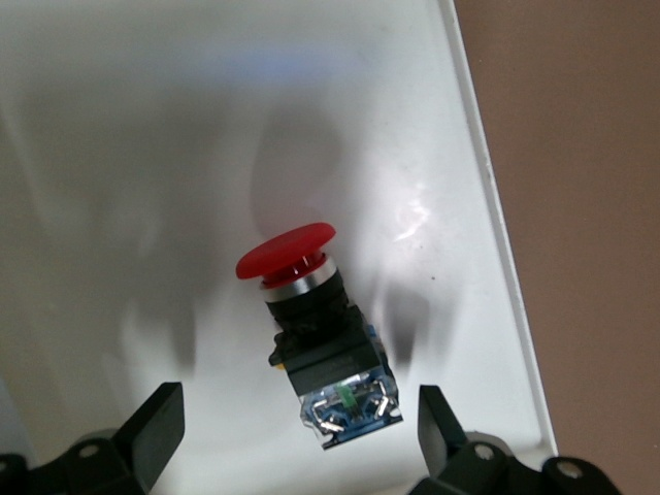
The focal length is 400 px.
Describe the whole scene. A red mushroom-head push button with a black body and a translucent bluish contact block lies on a shiny white surface, which looks like a tray or bin. Two black gripper fingers reach in from the bottom corners. A plain brown surface is visible along the right side.
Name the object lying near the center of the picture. a red mushroom-head push button
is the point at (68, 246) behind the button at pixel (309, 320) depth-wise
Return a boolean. True
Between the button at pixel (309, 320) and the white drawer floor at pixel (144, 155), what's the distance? 0.092 metres.
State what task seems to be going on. The gripper seems to be about to pick up the push button from the white surface.
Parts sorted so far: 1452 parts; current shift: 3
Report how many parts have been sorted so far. 1452 parts
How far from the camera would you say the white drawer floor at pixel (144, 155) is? 0.156 metres.
